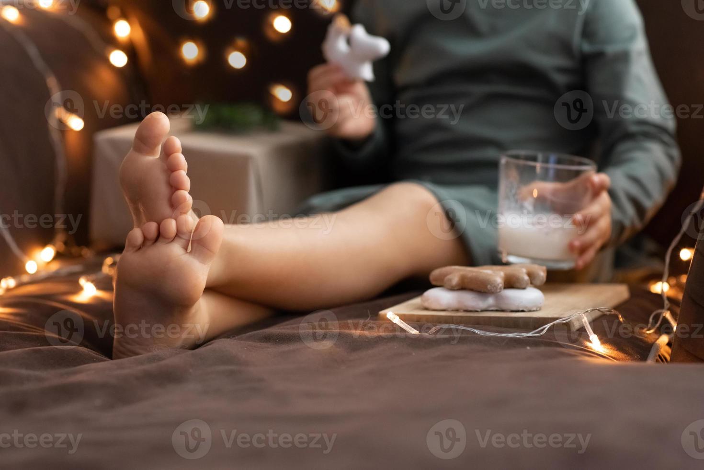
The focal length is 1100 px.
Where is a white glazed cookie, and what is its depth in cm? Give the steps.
Location: (483, 300)
Endpoints: (420, 300), (544, 300)
Size in the image = 544 − 420 = 124 px
Real size ≈ 9.6 cm
Distance = focal length × real size / size in the image = 1100 × 9.6 / 124 = 85.2 cm
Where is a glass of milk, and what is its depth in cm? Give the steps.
Location: (540, 205)
Endpoints: (531, 262), (550, 154)
Size in the image = √((550 − 531)² + (262 − 154)²) = 110 px
Real size ≈ 9.4 cm
Distance = focal length × real size / size in the image = 1100 × 9.4 / 110 = 94.0 cm
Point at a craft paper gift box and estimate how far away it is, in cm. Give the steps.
Location: (215, 175)
Endpoints: (92, 190), (320, 163)
Size in the image = √((320 − 92)² + (190 − 163)²) = 230 px
Real size ≈ 23.5 cm
Distance = focal length × real size / size in the image = 1100 × 23.5 / 230 = 112.4 cm
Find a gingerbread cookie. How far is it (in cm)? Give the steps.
Location: (489, 277)
Endpoints: (430, 280), (545, 276)
Size in the image = √((545 − 430)² + (280 − 276)²) = 115 px
Real size ≈ 9.1 cm
Distance = focal length × real size / size in the image = 1100 × 9.1 / 115 = 87.0 cm
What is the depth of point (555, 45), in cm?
109.2
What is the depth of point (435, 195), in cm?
97.7
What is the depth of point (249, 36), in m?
1.281
